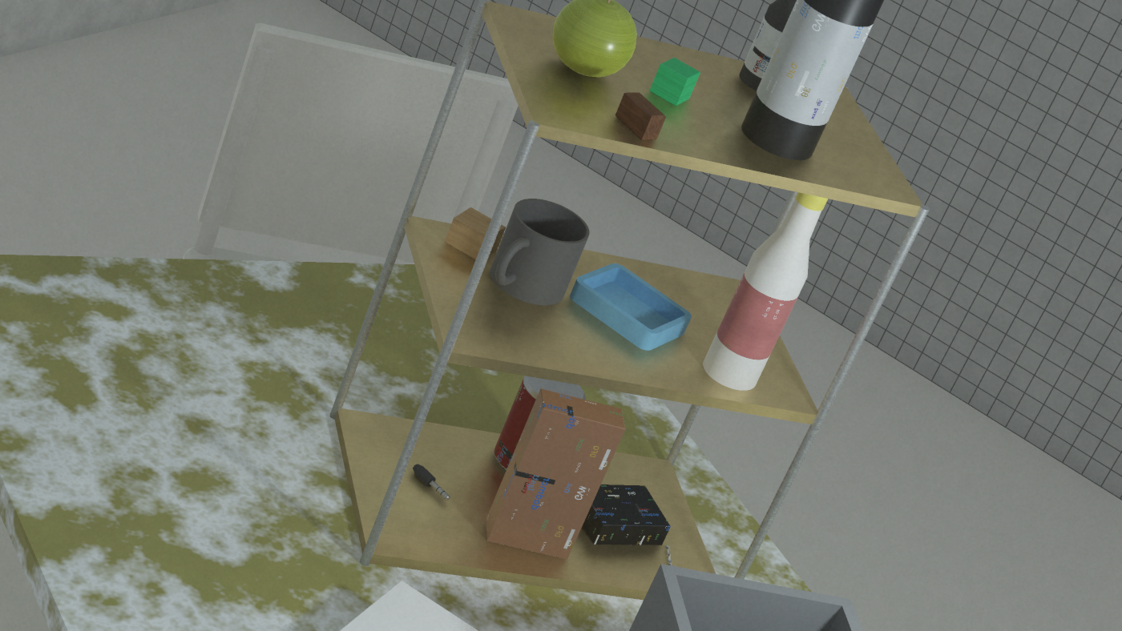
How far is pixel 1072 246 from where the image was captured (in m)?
4.586

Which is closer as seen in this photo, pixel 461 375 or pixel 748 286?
pixel 748 286

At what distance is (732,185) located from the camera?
496.4 cm

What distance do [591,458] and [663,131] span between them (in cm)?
39.3

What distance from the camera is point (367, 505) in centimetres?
230.6

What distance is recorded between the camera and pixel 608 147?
201.7 centimetres

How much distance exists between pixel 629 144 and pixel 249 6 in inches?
133.05

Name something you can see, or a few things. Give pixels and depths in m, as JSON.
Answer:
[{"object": "tray", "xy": [631, 306], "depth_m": 2.310}]

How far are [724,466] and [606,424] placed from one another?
6.611ft

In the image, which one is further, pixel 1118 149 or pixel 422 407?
pixel 1118 149

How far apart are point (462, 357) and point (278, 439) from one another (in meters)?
0.344

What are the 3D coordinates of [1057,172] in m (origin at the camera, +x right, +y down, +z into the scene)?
(1.044, -0.301, 4.557)

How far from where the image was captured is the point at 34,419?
225.4 centimetres

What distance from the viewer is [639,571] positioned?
2378mm

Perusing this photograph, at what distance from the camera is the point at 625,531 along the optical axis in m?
2.396

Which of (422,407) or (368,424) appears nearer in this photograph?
(422,407)

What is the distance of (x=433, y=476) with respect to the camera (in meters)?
2.372

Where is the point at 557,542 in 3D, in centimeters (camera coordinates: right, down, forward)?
(-0.4, 24.5, 233.5)
